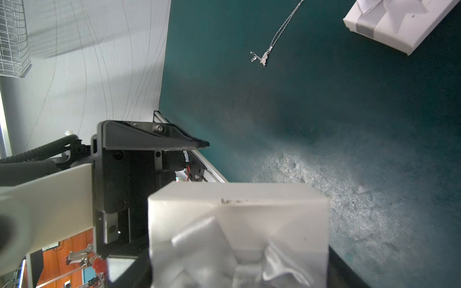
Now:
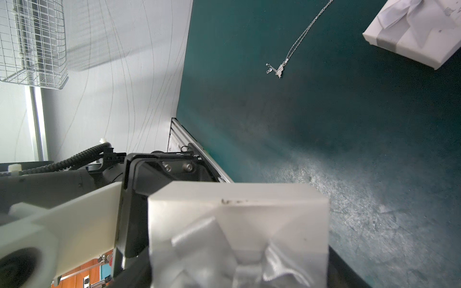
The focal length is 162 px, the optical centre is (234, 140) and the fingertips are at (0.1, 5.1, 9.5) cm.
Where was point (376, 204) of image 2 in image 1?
[355, 186]
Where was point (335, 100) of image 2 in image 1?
[317, 87]
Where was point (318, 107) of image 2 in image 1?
[301, 94]
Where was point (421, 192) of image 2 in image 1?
[395, 172]
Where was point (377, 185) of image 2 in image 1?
[356, 167]
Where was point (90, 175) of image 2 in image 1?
[58, 167]
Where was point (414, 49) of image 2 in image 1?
[390, 34]
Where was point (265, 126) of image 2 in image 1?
[251, 115]
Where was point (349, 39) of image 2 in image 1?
[331, 25]
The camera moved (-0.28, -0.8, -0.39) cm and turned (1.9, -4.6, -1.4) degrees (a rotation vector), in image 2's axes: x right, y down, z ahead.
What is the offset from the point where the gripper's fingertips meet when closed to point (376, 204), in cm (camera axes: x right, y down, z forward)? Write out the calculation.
In image 1: (355, 186)
Lens distortion: small
With the camera's turn undone = (355, 186) rotated by (-1.9, 4.6, 1.4) degrees = (377, 199)
Disparity in y = 199 − 204 = -5 px, too small to triangulate
Depth ≈ 20.0 cm
Right of the camera ≈ 17.5 cm
Down from the camera ≈ 7.4 cm
Offset = (right, down, depth) − fingertips = (17.5, 7.4, 20.0) − (0.1, 5.1, 9.5) = (17.4, 2.3, 10.5) cm
Would closing now pinch that exact spot? no
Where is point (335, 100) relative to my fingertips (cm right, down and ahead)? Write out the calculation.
In image 1: (317, 87)
Lens distortion: small
With the camera's turn undone = (317, 87) rotated by (-1.9, 4.6, 1.4) degrees = (334, 93)
Disparity in y = 93 − 100 = -7 px, too small to triangulate
Depth ≈ 23.4 cm
Right of the camera ≈ 14.5 cm
Down from the camera ≈ -5.4 cm
Offset = (right, down, depth) − fingertips = (14.5, -5.4, 23.4) − (0.1, 5.1, 9.5) = (14.4, -10.5, 13.9) cm
Would closing now pinch that exact spot? no
